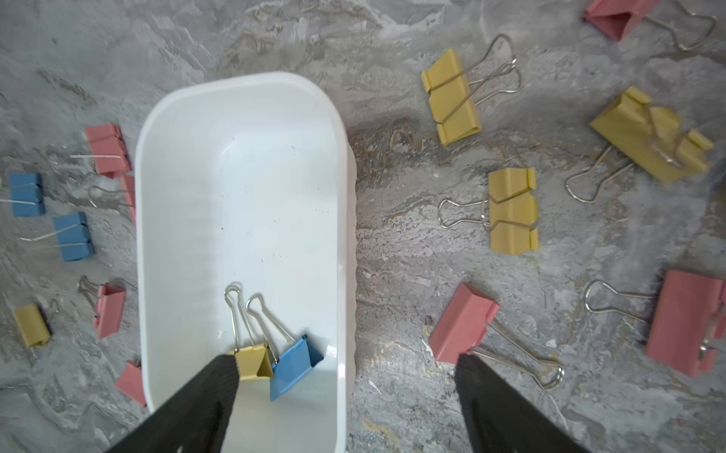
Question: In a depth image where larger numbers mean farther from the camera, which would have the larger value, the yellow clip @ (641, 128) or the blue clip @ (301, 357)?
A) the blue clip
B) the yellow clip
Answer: A

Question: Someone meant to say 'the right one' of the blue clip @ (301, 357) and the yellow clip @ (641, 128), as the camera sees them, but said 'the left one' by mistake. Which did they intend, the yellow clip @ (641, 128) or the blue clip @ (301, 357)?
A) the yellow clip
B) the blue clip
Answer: A

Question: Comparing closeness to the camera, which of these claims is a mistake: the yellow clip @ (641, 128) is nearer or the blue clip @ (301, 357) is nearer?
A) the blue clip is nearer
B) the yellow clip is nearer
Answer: A

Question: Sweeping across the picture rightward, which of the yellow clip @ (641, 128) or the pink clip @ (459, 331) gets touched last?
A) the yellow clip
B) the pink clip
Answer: A

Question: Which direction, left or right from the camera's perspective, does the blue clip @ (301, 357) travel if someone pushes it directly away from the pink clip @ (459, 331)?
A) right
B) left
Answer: B

